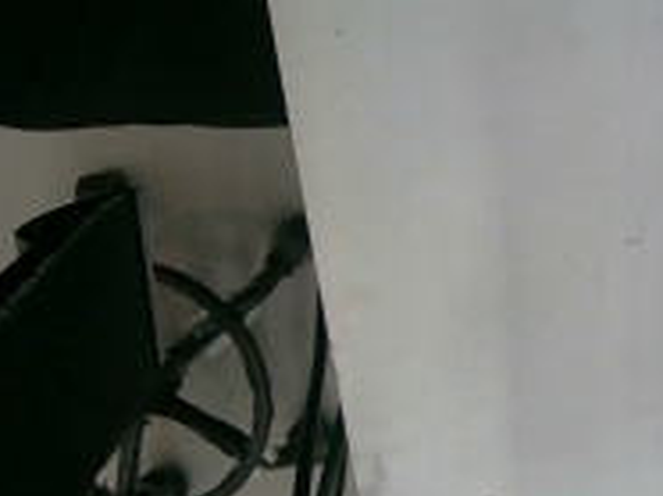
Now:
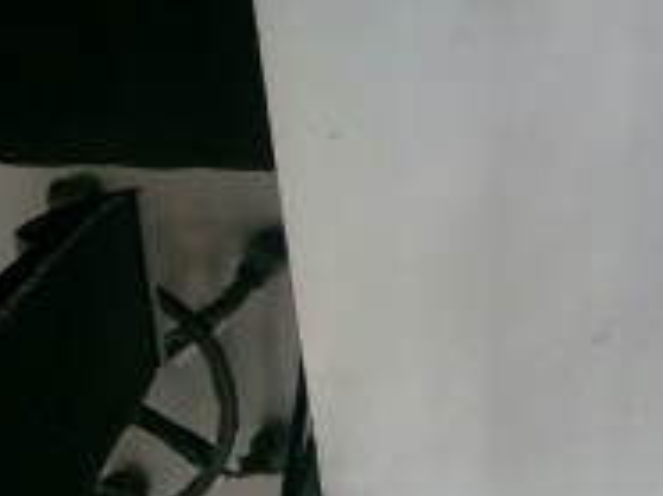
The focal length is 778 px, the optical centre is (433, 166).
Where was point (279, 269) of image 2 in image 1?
[308, 256]
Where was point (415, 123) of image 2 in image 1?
[425, 23]
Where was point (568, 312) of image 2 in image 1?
[596, 219]
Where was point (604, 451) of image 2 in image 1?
[641, 370]
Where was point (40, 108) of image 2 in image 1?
[51, 61]
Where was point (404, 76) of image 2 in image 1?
out of view
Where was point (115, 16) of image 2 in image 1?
out of view
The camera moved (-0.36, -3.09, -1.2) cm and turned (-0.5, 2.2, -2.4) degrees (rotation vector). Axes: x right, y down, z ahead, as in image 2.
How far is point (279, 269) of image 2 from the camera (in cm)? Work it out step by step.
In image 1: (308, 256)
Lens distortion: small
Corrected for the turn = (308, 256) rotated by (0.5, -2.2, 2.4) degrees = (274, 244)
Shift in y = 244 − 269 = -25 px
Pixels from centre = 244 − 166 = 78 px
Depth = (focal length × move down − pixels from centre × move ahead) / shift = (778 × (-3.09) − 78 × (-1.2)) / (-25) = (-2404.02 − (-93.6)) / (-25) = -2310.42 / (-25) = 92.4 cm
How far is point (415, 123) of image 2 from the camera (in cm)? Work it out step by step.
In image 1: (425, 23)
Lens distortion: small
Corrected for the turn = (425, 23) rotated by (0.5, -2.2, 2.4) degrees = (401, 15)
Shift in y = 15 − 123 = -108 px
Pixels from centre = 15 − 166 = -151 px
Depth = (focal length × move down − pixels from centre × move ahead) / shift = (778 × (-3.09) − (-151) × (-1.2)) / (-108) = (-2404.02 − 181.2) / (-108) = -2585.22 / (-108) = 23.9 cm
